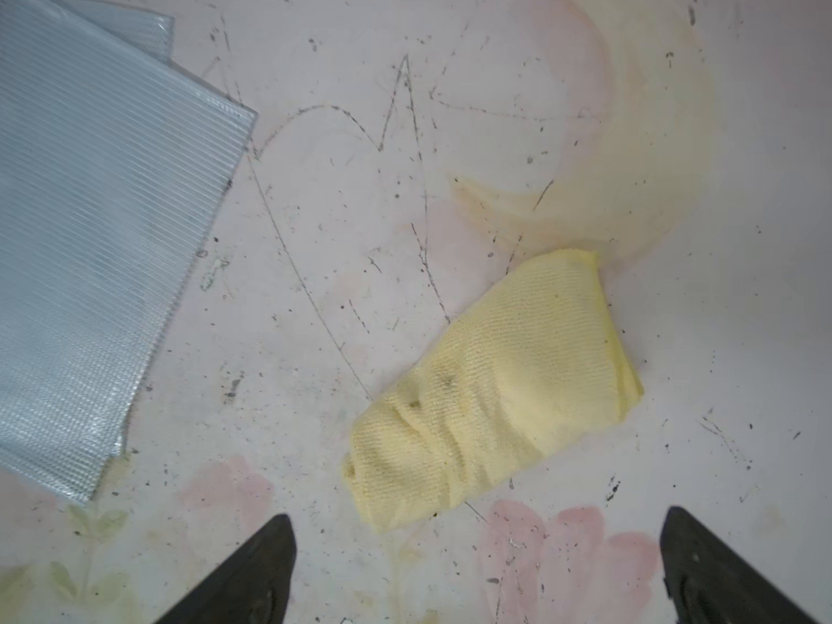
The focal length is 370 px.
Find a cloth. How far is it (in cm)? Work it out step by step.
Pixel: (499, 393)
Endpoints: (345, 459), (613, 321)
Apparent size = sqrt((613 - 345)^2 + (459 - 321)^2) = 301 px
Real size: about 14.8 cm
Distance = focal length * real size / apparent size = 370 * 14.8 / 301 = 18.2 cm
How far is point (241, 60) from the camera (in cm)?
21.2
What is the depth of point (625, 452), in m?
0.215
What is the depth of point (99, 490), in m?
0.228
